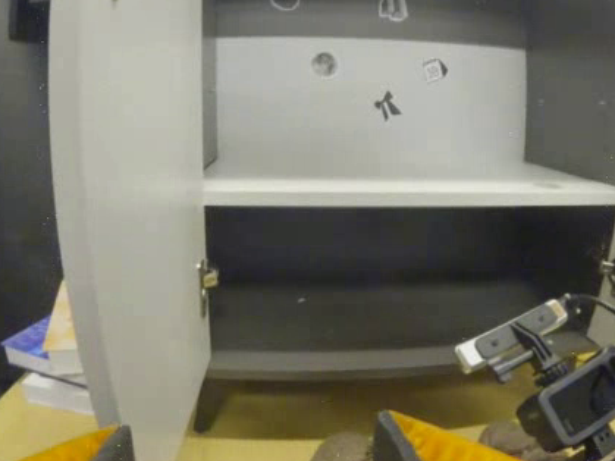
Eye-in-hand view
<question>Quick one: the spot at column 540, row 122 or the spot at column 397, row 188, which is farther out from the camera?</question>
<answer>The spot at column 540, row 122.</answer>
<question>From the camera's point of view, is the spot at column 301, row 367 more than 41 cm away? (yes/no)</question>
<answer>Yes.</answer>
<question>Camera-to-spot at column 476, row 382 range?</question>
<answer>64.0 cm.</answer>
<question>i need the depth for the spot at column 113, row 171</question>
<answer>20.4 cm.</answer>
<question>Camera distance of the spot at column 570, row 250?</question>
<answer>58.7 cm.</answer>
<question>What's the camera depth reading for the spot at column 12, row 56?</question>
<answer>80.8 cm.</answer>
